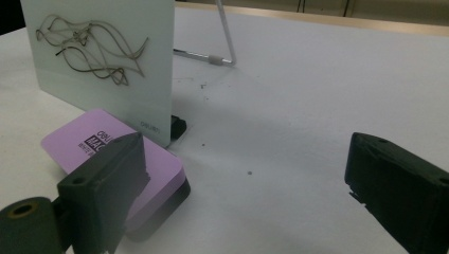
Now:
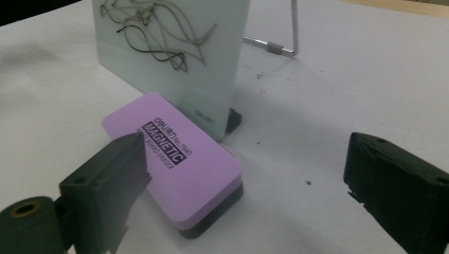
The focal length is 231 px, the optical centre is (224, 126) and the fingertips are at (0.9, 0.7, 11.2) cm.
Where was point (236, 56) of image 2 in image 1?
[170, 65]
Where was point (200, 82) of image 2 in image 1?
[141, 93]
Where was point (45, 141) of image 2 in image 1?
out of view
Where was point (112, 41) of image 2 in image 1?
[52, 65]
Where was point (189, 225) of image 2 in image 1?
[132, 227]
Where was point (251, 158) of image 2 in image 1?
[197, 159]
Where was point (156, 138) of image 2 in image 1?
[99, 149]
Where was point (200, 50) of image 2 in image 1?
[137, 63]
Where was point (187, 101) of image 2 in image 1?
[131, 113]
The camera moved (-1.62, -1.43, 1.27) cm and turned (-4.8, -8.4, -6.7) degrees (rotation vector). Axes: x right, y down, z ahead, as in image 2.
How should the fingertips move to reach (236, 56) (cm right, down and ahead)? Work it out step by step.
In image 1: (170, 65)
Lens distortion: small
Corrected for the turn = (170, 65) rotated by (4.8, 8.4, 6.7) degrees = (212, 41)
Disparity in x = 212 - 236 = -24 px
Pixels from centre = 212 - 224 = -12 px
Depth = (focal length * move right - pixels from centre * move ahead) / disparity = (231 * (-1.62) - (-12) * 1.27) / (-24) = (-374.22 - (-15.24)) / (-24) = -358.98 / (-24) = 15.0 cm
Right of the camera = (x - centre x) * depth / focal length = (236 - 224) * 15.0 / 231 = 0.8 cm
Down from the camera = (y - centre y) * depth / focal length = (56 - 126) * 15.0 / 231 = -4.5 cm
Offset = (right, down, depth) - fingertips = (0.8, -4.5, 15.0) - (0.9, 0.7, 11.2) = (-0.1, -5.2, 3.8) cm
Is that point where the fingertips would close? no
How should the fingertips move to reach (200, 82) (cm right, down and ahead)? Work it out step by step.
In image 1: (141, 93)
Lens distortion: small
Corrected for the turn = (141, 93) rotated by (4.8, 8.4, 6.7) degrees = (182, 67)
Disparity in x = 182 - 200 = -18 px
Pixels from centre = 182 - 224 = -42 px
Depth = (focal length * move right - pixels from centre * move ahead) / disparity = (231 * (-1.62) - (-42) * 1.27) / (-18) = (-374.22 - (-53.34)) / (-18) = -320.88 / (-18) = 17.8 cm
Right of the camera = (x - centre x) * depth / focal length = (200 - 224) * 17.8 / 231 = -1.8 cm
Down from the camera = (y - centre y) * depth / focal length = (82 - 126) * 17.8 / 231 = -3.4 cm
Offset = (right, down, depth) - fingertips = (-1.8, -3.4, 17.8) - (0.9, 0.7, 11.2) = (-2.7, -4.1, 6.6) cm
Is that point where the fingertips would close? no
